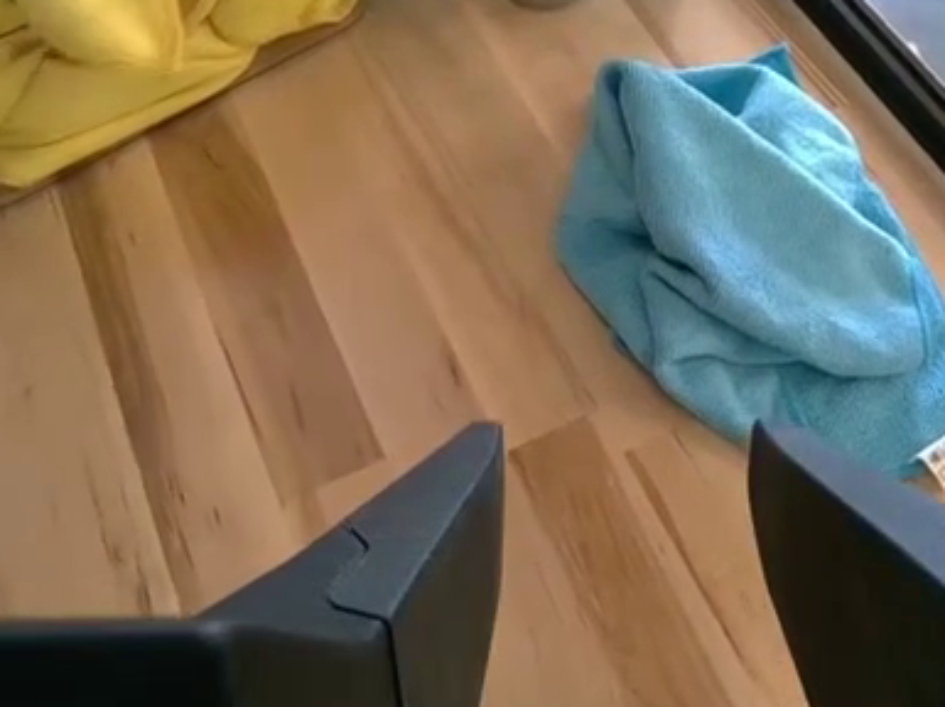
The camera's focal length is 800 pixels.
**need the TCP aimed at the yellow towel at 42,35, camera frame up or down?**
up

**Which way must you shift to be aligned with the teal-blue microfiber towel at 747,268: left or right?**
right

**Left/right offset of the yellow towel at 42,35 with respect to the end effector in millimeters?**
left by 215 mm

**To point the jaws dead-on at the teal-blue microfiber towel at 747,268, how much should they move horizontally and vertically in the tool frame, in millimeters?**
right by 67 mm and down by 43 mm

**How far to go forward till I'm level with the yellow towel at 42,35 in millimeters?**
232 mm

